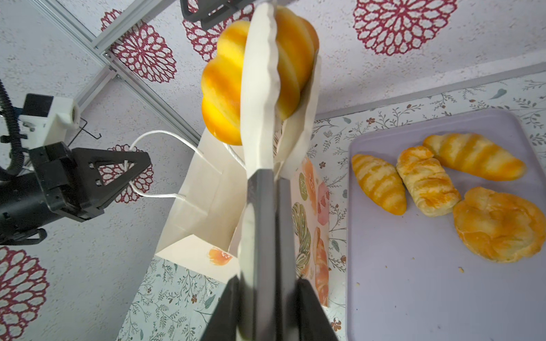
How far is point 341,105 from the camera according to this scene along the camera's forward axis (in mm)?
619

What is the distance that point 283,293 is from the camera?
7.3cm

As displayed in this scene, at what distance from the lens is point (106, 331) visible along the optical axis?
2.134 feet

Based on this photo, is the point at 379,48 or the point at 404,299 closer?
the point at 404,299

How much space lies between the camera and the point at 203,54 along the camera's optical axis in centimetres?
60.0

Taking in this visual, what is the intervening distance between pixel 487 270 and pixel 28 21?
102.1 cm

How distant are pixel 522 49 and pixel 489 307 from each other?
0.434 metres

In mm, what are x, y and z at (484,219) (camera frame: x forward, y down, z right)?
(300, 58, 269)

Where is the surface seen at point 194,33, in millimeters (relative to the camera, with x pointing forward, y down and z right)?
(556, -318, -195)

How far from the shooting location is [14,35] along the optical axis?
20.55 inches

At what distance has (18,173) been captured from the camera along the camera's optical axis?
9.68 inches

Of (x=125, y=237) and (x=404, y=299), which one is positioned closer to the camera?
(x=404, y=299)

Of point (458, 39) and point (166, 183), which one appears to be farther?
point (166, 183)

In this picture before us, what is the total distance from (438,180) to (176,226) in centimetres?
38.0

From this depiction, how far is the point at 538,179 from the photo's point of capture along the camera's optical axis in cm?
33.1

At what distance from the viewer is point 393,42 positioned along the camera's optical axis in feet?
1.535

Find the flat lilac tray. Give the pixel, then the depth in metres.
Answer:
(442, 299), 0.321 metres

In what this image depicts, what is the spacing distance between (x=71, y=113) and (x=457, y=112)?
630mm
